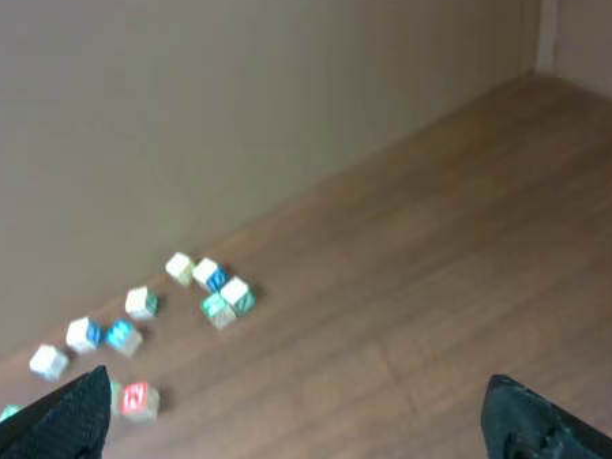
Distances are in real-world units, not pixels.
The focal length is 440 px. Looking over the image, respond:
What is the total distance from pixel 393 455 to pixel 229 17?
49.5 cm

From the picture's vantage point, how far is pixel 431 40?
634mm

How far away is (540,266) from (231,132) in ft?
1.353

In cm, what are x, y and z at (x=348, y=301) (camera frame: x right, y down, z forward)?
(5.1, 8.8, 54.2)

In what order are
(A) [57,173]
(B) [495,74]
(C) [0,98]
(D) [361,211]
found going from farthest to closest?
1. (B) [495,74]
2. (D) [361,211]
3. (A) [57,173]
4. (C) [0,98]

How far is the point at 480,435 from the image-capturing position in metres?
0.400

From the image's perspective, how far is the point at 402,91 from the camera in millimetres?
666

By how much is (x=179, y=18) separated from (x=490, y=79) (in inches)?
19.57

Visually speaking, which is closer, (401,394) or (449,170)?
(401,394)

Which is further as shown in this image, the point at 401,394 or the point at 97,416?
the point at 401,394

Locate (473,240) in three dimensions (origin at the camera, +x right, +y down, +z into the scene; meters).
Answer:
(0.207, 0.014, 0.550)

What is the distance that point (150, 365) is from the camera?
562mm

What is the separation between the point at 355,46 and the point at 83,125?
0.357m

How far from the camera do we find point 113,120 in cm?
52.1

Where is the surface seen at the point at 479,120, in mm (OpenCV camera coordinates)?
(273, -172, 703)

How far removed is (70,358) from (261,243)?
31.5 centimetres

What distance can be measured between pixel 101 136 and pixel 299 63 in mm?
263

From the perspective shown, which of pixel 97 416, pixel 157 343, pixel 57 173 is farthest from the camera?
pixel 157 343

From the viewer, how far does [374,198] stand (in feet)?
2.138

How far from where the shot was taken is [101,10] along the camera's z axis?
452 millimetres

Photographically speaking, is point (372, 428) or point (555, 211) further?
point (555, 211)

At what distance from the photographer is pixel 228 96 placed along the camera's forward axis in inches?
22.09

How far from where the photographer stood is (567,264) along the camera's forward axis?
19.29 inches
